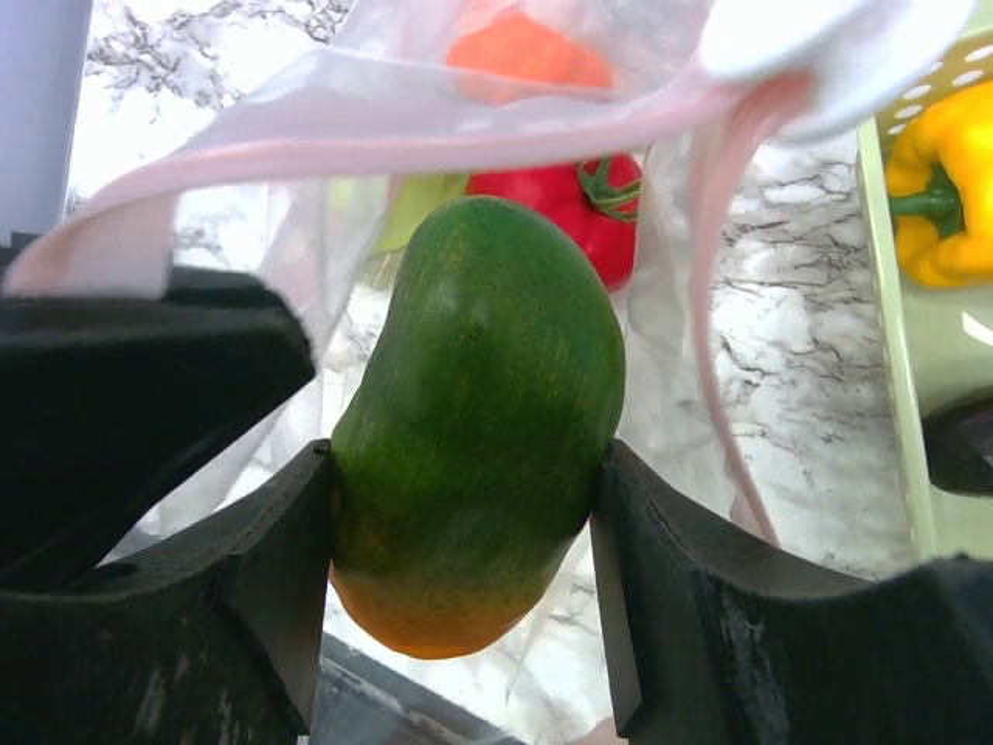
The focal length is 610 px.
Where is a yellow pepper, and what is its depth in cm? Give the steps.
Position in the image: (939, 169)
Edges: (939, 101), (939, 287)
Size in the image = 287 - 101 = 186 px
Real size ≈ 6.4 cm
Depth = focal length × real size / size in the image = 610 × 6.4 / 186 = 21.0 cm
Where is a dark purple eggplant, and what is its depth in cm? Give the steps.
Position in the image: (956, 427)
Edges: (957, 399), (957, 492)
Size in the image = 492 - 399 = 93 px
Real size ≈ 3.5 cm
Depth = focal length × real size / size in the image = 610 × 3.5 / 93 = 23.0 cm
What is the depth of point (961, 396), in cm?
25.2
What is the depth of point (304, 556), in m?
0.115
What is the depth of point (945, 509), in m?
0.255
